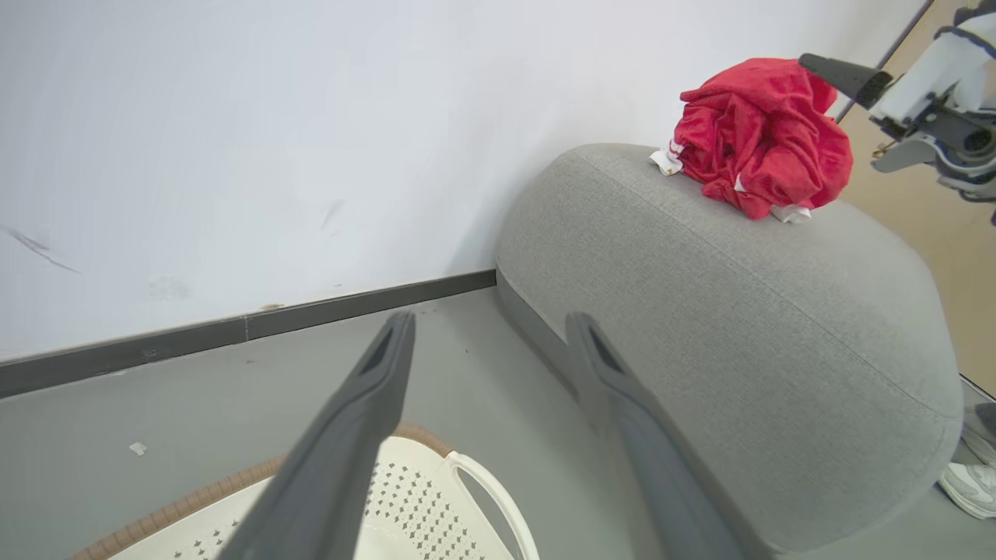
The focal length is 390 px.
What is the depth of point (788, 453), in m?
0.354
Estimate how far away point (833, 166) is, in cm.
39.7
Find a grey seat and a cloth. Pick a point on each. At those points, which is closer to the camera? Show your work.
Grey seat: at (769, 317), depth ≈ 36.3 cm
Cloth: at (759, 141), depth ≈ 41.9 cm
Depths: 36.3 < 41.9
Closer to the camera: grey seat
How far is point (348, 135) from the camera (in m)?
0.406
